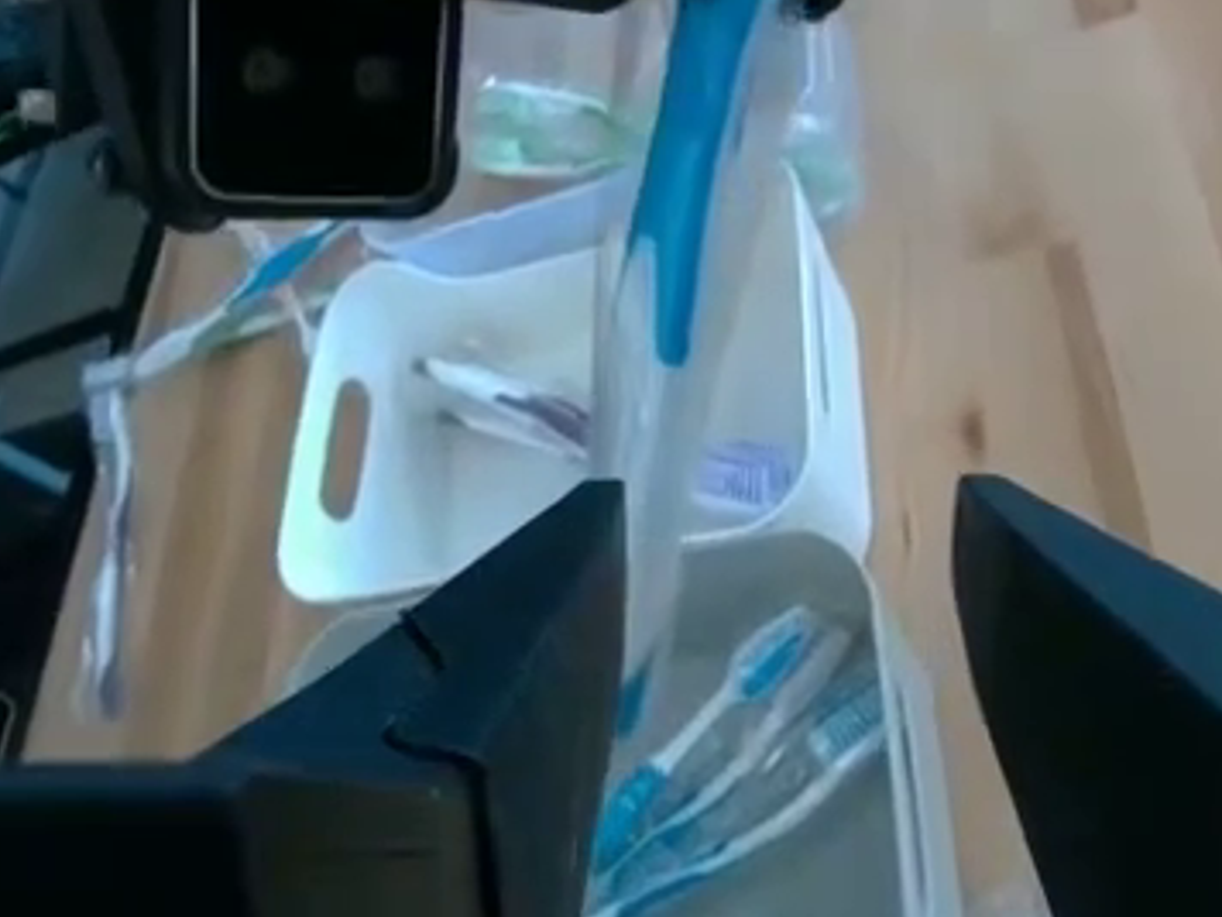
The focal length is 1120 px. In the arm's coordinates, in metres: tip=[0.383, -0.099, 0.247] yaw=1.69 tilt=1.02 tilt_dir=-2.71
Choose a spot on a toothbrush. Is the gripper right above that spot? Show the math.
Toothbrush: pixel (708, 166)
Spot straight below the gripper: (1168, 881)
Error right in the image ~ -0.001 m
Error up in the image ~ 0.030 m
Image right, in the arm's axes = (cos(yaw), sin(yaw)) = (cos(1.69), sin(1.69)) = (-0.119, 0.993)
Image up, in the arm's axes = (-sin(yaw), cos(yaw)) = (-0.993, -0.119)
Move = error right * image right + error up * image up = -0.001 * (-0.119, 0.993) + 0.030 * (-0.993, -0.119) = (-0.030, -0.005) m
New position = tip + move = (0.383, -0.099) + (-0.030, -0.005) = (0.353, -0.104) m
Distance to move = sqrt((-0.030)**2 + (-0.005)**2) = 0.030 m
Lined up (within 0.02 m)? 0.030 >= 0.02, so no
